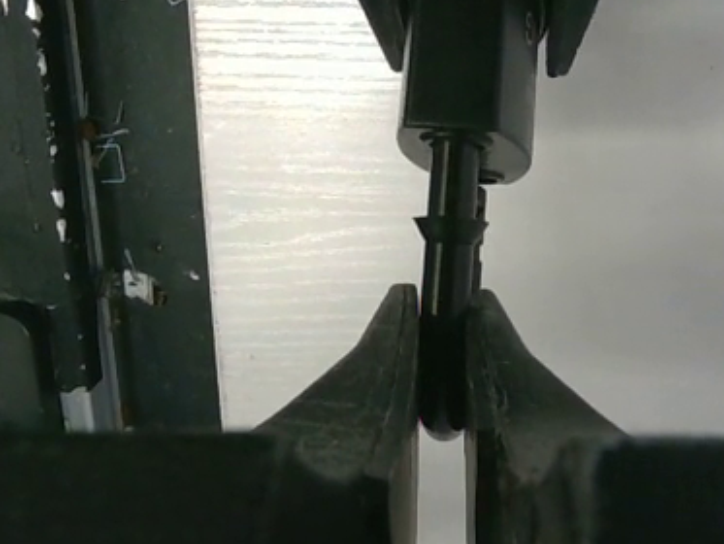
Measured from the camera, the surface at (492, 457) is 0.082 m away.
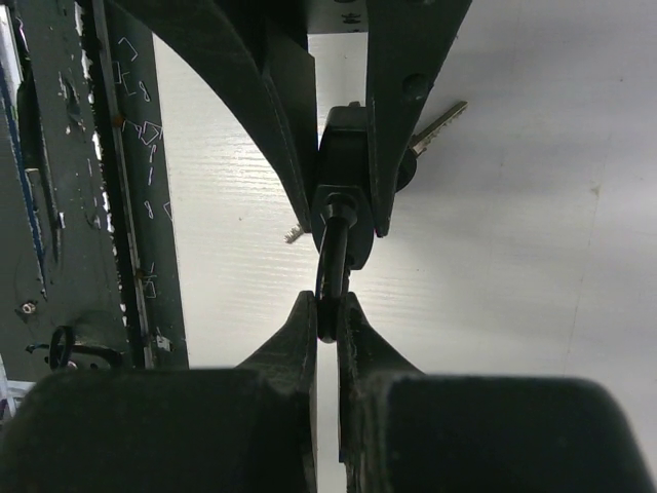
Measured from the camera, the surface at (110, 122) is 0.254 m away.
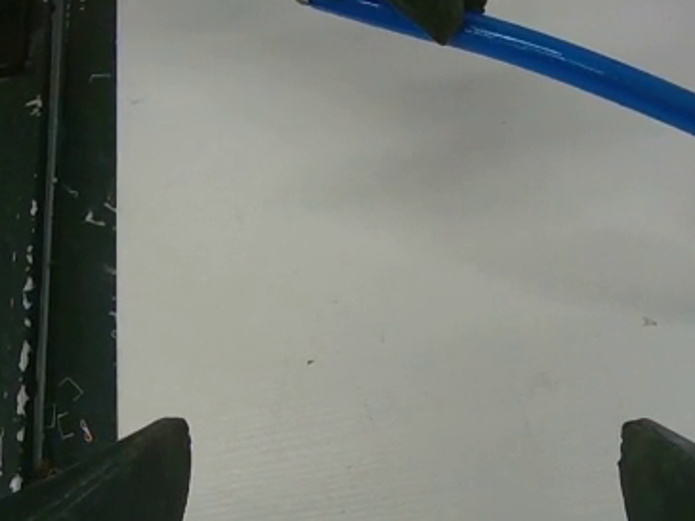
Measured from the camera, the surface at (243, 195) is 0.427 m away.
